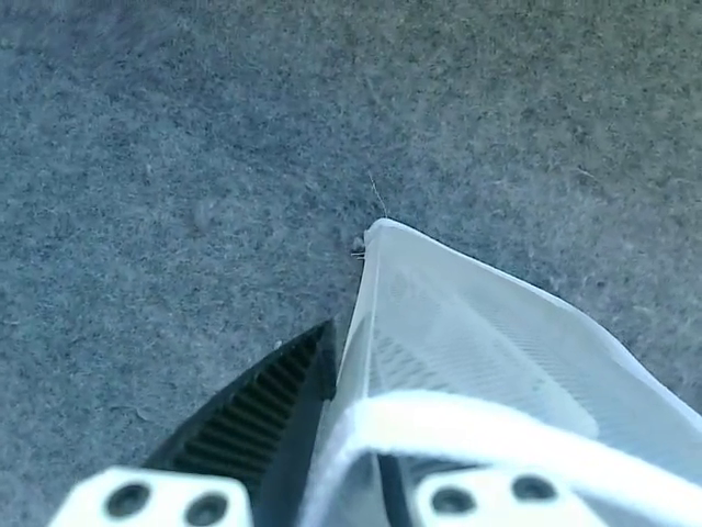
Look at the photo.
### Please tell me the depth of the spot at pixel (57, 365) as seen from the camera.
27.3 centimetres

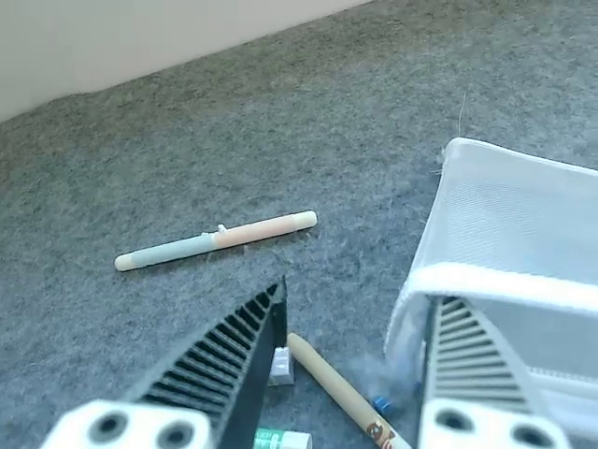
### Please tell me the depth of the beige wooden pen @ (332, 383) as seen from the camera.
21.9 centimetres

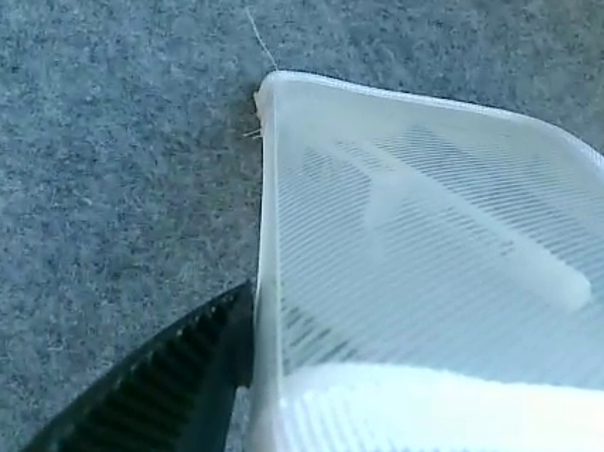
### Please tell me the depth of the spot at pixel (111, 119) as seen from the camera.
26.2 centimetres

